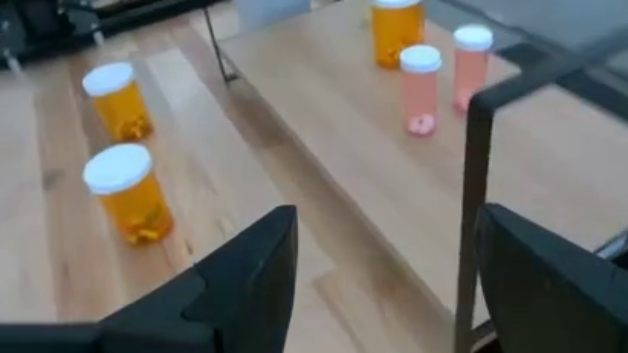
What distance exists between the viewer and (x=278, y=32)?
52.4cm

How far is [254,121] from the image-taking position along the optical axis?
0.49m

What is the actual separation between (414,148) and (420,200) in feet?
0.17

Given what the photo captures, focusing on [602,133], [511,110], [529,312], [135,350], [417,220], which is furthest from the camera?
[511,110]

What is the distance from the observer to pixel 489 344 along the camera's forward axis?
0.27 m

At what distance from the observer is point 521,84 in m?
0.15

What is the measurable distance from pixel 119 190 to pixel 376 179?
6.77 inches

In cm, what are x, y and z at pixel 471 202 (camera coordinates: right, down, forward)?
(5.8, 0.9, 18.2)

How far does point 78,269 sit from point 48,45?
16.20 inches

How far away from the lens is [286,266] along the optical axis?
94 mm

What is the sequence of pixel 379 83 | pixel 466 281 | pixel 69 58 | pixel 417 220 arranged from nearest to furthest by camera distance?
pixel 466 281
pixel 417 220
pixel 379 83
pixel 69 58

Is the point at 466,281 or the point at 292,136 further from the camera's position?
the point at 292,136

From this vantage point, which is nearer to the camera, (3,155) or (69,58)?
(3,155)

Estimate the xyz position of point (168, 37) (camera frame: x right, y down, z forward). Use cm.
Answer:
(-19.5, -18.8, 66.8)

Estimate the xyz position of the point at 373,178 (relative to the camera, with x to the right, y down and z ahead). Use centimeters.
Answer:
(4.1, 0.1, 33.5)

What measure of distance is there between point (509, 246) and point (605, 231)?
22.9 cm

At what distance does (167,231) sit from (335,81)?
0.19m

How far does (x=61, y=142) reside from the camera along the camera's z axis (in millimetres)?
507

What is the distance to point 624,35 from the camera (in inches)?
6.67

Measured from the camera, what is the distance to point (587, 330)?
0.208 feet

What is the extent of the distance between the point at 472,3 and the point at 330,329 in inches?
102.97

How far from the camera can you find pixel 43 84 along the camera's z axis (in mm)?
614

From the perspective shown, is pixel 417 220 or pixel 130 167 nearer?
pixel 417 220
